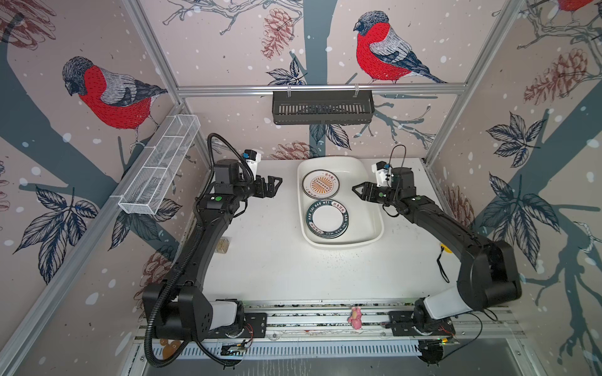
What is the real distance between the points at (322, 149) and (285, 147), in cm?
20.3
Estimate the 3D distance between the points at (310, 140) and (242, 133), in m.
0.34
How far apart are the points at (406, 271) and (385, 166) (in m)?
0.40
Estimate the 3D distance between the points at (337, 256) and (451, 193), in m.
0.64
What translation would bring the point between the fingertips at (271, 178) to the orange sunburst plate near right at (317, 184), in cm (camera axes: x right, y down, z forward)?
17.7, 2.3, 31.5
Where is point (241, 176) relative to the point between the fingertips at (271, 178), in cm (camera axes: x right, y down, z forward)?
-8.6, -0.7, -6.9
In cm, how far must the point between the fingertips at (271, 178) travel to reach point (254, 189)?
11.4
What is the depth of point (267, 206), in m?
1.06
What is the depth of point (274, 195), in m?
0.73
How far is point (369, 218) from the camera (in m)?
1.00
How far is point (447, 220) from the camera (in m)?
0.55
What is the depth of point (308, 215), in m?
0.98
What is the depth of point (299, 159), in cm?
127.3
